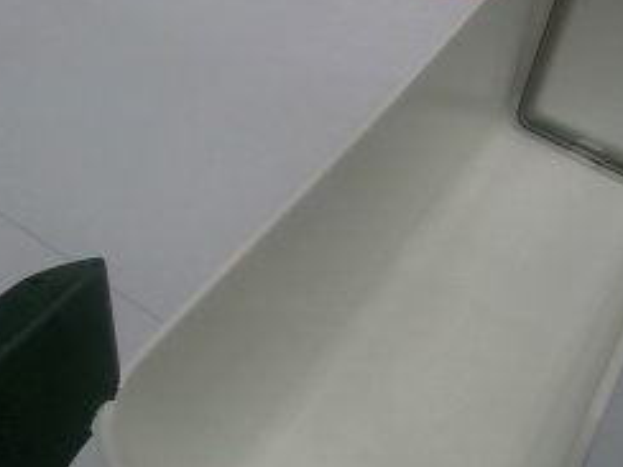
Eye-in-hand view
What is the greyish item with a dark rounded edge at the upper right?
It appears to be a flat-sided object with rounded corners and a dark rim, only part of which is visible.
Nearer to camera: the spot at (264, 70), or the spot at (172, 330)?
I'd say the spot at (172, 330).
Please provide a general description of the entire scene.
A pale, open container with a rounded corner rests on a light, plain surface marked by a thin line. Inside it, at the upper right, is part of a greyish object with a dark, rounded edge. A dark gripper finger extends into view at the lower left.
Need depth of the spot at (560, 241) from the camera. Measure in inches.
9.9 inches, roughly.
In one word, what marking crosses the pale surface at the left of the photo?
Line
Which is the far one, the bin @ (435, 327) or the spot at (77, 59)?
That would be the spot at (77, 59).
